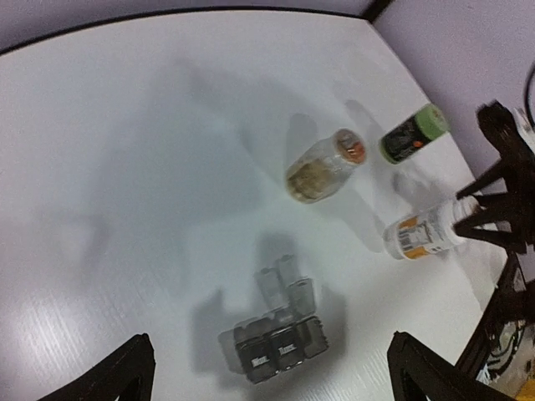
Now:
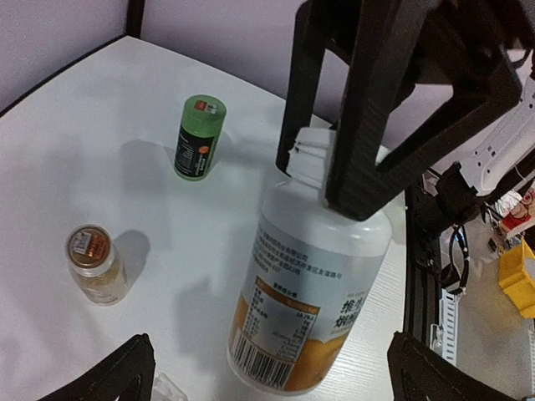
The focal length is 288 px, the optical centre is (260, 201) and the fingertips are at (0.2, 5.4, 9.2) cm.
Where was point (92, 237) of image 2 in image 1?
[357, 143]
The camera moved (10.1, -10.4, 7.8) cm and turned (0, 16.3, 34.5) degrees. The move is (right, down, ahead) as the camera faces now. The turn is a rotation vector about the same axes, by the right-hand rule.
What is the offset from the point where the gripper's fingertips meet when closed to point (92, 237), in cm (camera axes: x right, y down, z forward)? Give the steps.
In image 1: (357, 143)
Lens distortion: too large to triangulate
Estimated depth ≈ 19.4 cm
Right of the camera ≈ -13.0 cm
Down from the camera ≈ 2.8 cm
From the fingertips = (right, down, depth) − fingertips = (-13.0, 2.8, 19.4) − (0.2, 5.4, 9.2) = (-13.2, -2.6, 10.2) cm
Between the fingers? no
